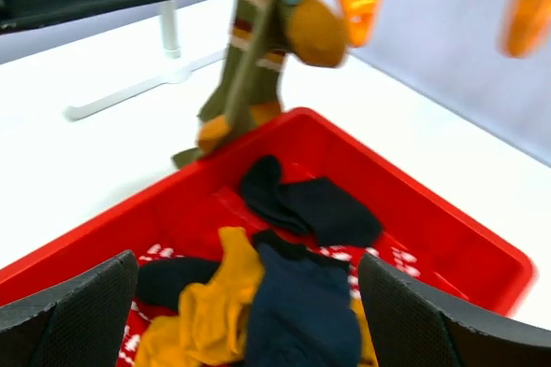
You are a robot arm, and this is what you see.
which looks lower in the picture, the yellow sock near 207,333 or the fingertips In the picture, the yellow sock near 207,333 appears lower than the fingertips.
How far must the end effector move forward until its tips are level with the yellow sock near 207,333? Roughly 2.0 centimetres ahead of the tips.
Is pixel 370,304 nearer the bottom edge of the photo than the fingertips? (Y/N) Y.
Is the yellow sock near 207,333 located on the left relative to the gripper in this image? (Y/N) Y
